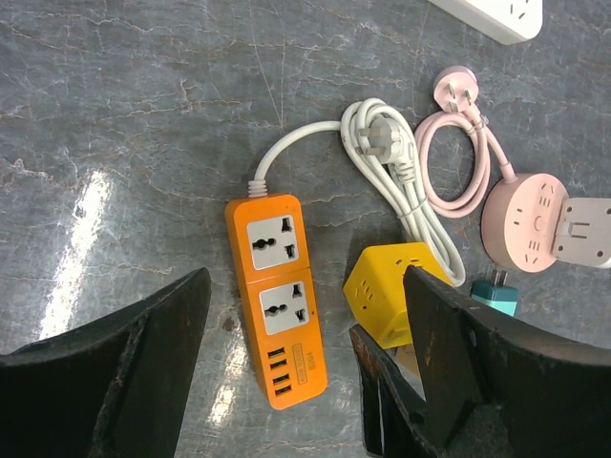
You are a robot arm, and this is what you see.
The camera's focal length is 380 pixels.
Picture this frame reflected across its vertical center line. On which side of the orange power strip, left or right, does the teal plug at <493, 293> land?
left
A hand reaching in from which edge of the photo is more likely to knock the white plug at <582, 242>, left or right?
right
Supposing the image were spun a quarter turn four times, would the white plug at <582, 242> lie to the right or left of the orange power strip?
right
If the robot was trying to centre the teal plug at <493, 293>, did its aim overshoot to the right?
no
